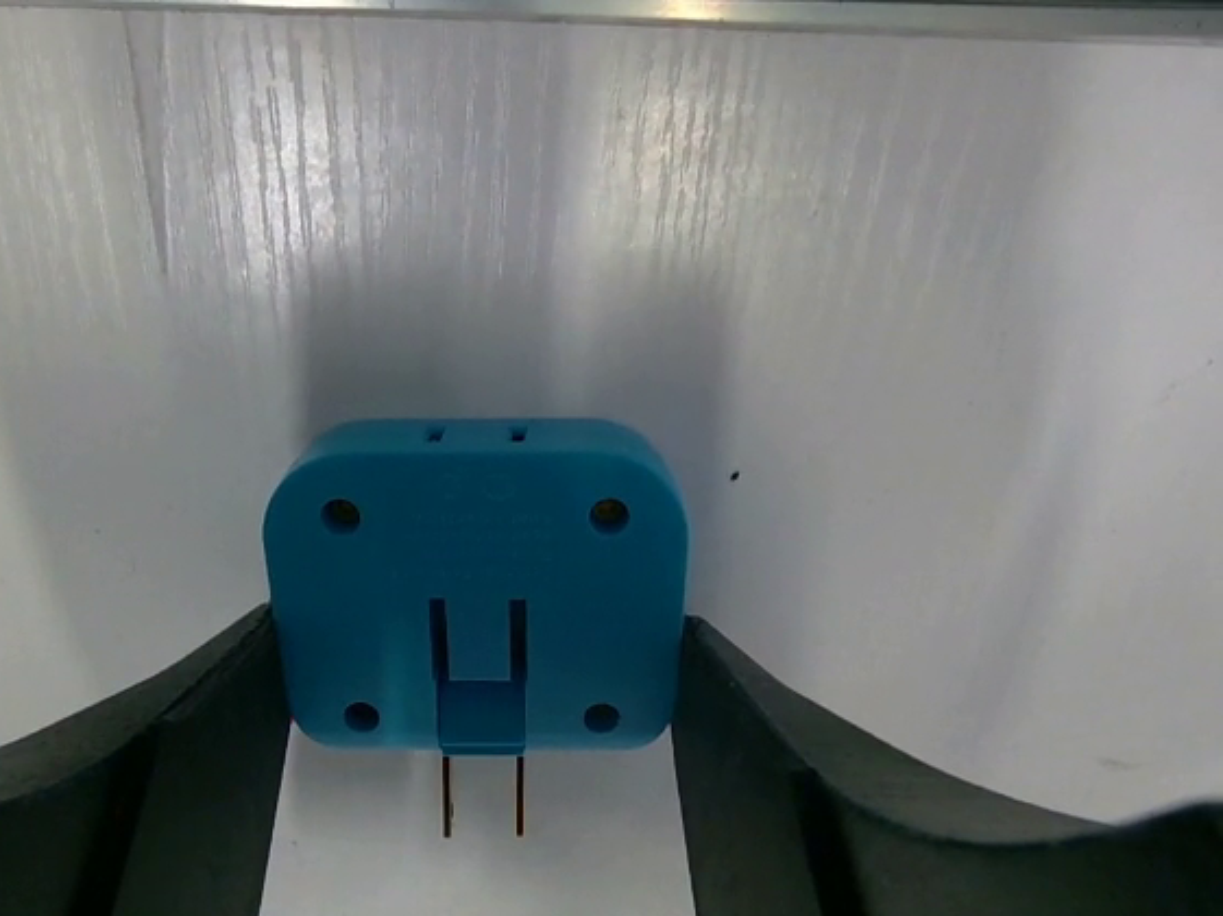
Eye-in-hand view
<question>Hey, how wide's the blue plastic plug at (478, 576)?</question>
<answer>Something like 6 centimeters.</answer>
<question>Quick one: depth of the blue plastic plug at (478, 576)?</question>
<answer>Roughly 13 centimeters from the viewpoint.</answer>
